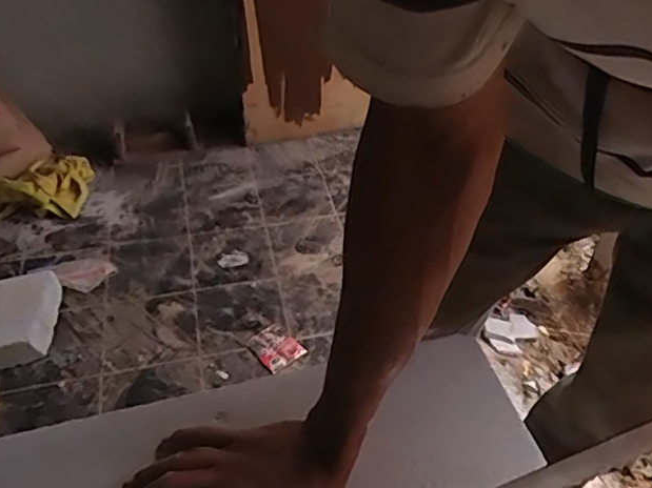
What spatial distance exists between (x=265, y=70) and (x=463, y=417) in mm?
1409

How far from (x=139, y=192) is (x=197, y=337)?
575mm

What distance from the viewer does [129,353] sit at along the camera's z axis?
4.241 feet

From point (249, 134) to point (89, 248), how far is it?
0.609 metres

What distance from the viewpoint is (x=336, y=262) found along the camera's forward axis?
1.473 metres

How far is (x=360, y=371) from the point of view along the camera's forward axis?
0.420 m

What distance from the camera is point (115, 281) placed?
4.768ft

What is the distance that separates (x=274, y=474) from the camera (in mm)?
450

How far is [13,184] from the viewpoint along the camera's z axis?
1635 mm

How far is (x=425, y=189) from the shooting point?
1.158ft

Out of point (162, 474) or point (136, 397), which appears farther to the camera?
point (136, 397)

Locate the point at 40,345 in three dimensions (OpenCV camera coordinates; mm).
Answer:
(-581, 207, 1251)

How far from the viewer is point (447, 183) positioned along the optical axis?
35.1 centimetres

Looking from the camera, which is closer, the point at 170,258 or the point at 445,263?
the point at 445,263

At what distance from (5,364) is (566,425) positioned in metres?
1.076

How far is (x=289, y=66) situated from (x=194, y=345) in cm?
88.7

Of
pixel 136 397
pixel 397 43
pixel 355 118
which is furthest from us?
pixel 355 118

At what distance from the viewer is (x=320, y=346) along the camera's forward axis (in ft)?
4.293

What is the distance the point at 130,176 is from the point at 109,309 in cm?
51.7

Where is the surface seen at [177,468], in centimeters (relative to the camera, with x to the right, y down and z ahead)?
(-11.4, 17.3, 46.6)

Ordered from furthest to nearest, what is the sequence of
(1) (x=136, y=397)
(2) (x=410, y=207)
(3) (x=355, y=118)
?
1. (3) (x=355, y=118)
2. (1) (x=136, y=397)
3. (2) (x=410, y=207)

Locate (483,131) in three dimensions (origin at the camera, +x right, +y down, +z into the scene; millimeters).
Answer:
(91, -65, 342)

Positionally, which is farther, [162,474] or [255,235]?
[255,235]
